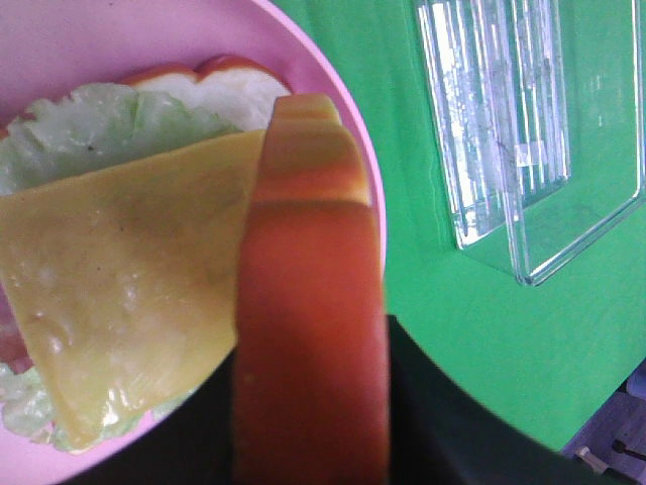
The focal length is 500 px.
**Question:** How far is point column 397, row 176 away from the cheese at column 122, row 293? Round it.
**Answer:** approx 16 centimeters

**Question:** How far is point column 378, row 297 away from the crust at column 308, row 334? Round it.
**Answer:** approx 1 centimeter

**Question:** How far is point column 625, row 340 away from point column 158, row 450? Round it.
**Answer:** approx 50 centimeters

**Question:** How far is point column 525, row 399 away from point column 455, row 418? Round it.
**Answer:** approx 34 centimeters

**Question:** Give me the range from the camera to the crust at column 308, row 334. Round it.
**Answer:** Roughly 6 centimeters.

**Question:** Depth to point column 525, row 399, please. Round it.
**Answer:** 38 centimeters, roughly.

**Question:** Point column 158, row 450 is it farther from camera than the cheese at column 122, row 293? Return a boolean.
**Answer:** False

